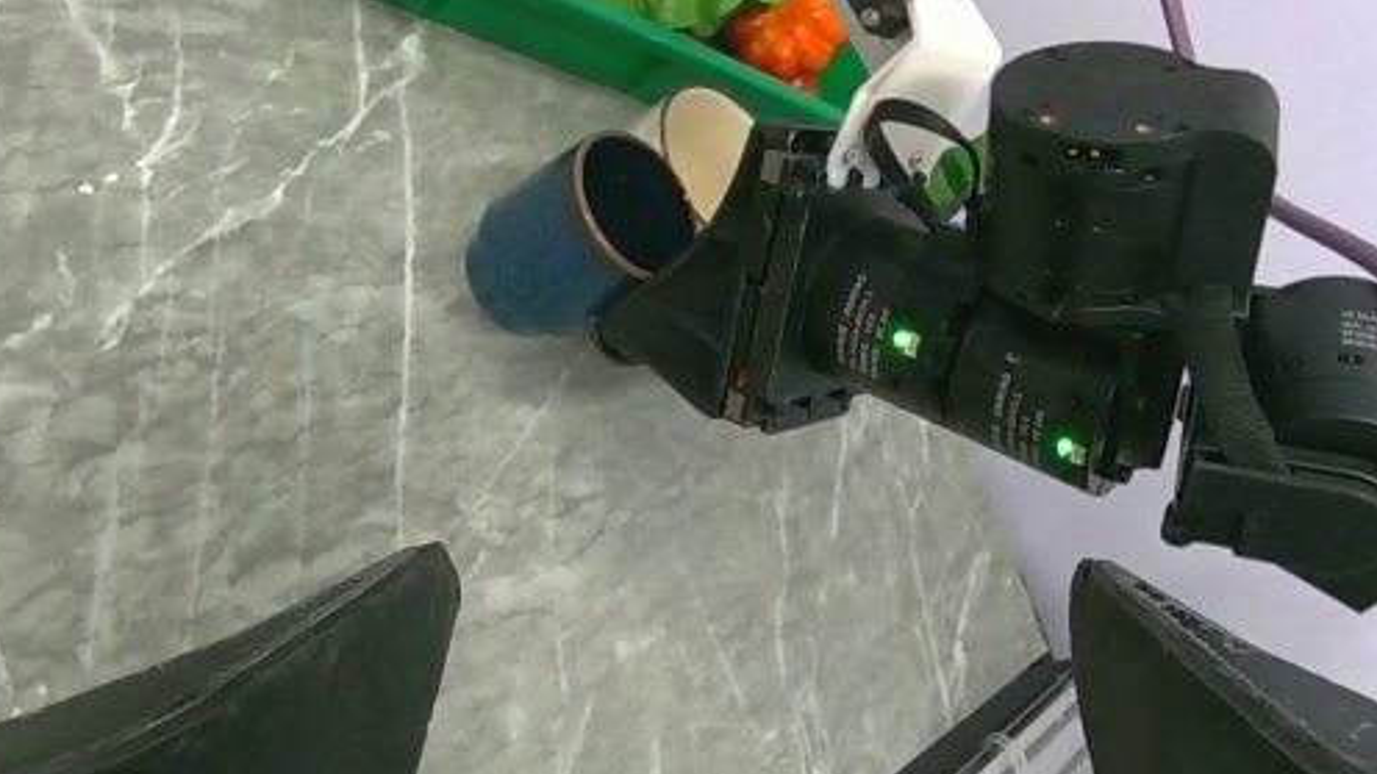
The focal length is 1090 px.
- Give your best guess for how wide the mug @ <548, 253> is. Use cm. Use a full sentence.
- A gripper closing on the mug @ <548, 253> needs an opening of about 5.9 centimetres.
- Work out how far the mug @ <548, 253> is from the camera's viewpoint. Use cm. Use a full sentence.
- In this image, the depth of the mug @ <548, 253> is roughly 40.9 centimetres.
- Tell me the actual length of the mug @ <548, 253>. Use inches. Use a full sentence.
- The overall length of the mug @ <548, 253> works out to 3.8 inches.
